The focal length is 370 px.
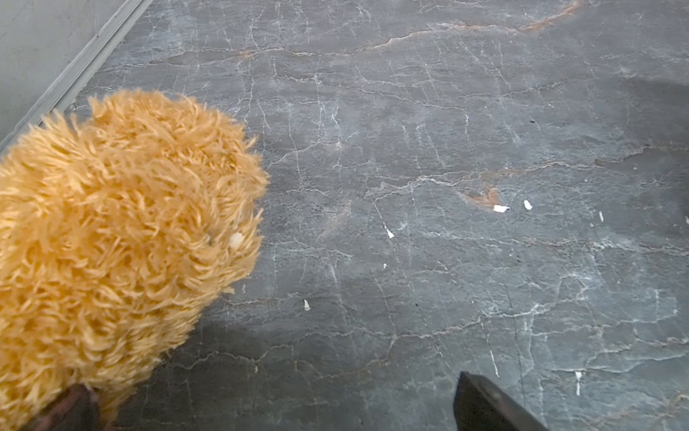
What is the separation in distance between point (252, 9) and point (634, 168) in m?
0.268

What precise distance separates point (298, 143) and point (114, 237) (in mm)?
141

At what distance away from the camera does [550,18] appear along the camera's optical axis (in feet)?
0.975

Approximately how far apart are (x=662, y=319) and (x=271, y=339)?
16.2 centimetres

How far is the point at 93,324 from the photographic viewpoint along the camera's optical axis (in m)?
0.077

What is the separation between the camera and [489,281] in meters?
0.179

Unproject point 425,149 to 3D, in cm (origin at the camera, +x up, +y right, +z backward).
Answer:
(3.5, 4.4, -21.7)

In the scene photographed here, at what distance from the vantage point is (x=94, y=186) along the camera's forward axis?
0.083 m

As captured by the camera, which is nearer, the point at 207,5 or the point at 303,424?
the point at 303,424

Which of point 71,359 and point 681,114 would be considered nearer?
point 71,359

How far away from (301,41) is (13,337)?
24.6cm

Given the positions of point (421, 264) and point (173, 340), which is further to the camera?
point (421, 264)

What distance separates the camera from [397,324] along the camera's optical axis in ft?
0.535

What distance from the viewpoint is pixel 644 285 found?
7.32 inches

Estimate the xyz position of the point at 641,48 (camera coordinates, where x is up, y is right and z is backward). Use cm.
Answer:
(10.6, 19.6, -28.3)

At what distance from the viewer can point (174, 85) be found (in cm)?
23.0

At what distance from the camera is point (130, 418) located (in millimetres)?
130

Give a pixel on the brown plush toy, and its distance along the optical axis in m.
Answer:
(75, 250), 0.077 m
